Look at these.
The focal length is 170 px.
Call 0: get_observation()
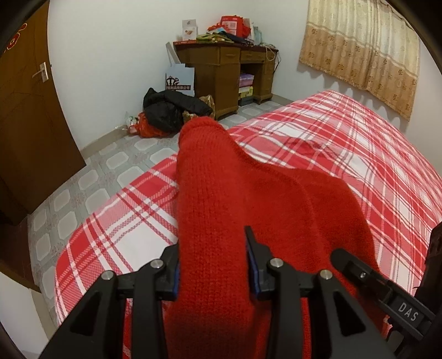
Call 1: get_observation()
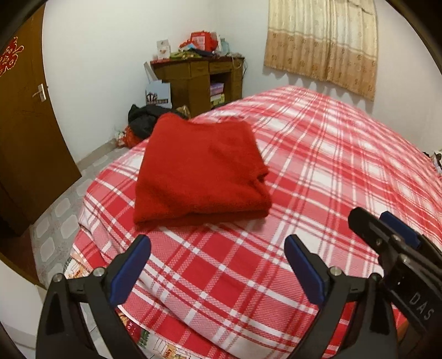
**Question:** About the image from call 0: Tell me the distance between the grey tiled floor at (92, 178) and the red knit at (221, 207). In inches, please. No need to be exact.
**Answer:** 52 inches

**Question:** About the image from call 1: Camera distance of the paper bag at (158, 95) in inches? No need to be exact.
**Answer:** 61 inches

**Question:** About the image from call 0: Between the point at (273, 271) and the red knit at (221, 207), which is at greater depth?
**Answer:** The red knit at (221, 207)

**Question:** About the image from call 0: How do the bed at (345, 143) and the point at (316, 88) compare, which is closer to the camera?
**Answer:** The bed at (345, 143)

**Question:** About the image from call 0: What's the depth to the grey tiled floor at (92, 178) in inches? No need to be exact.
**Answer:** 40 inches

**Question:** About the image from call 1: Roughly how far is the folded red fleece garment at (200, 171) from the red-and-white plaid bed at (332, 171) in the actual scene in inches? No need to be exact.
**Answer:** 11 inches

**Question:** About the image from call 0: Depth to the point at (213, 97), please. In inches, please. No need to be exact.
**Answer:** 52 inches

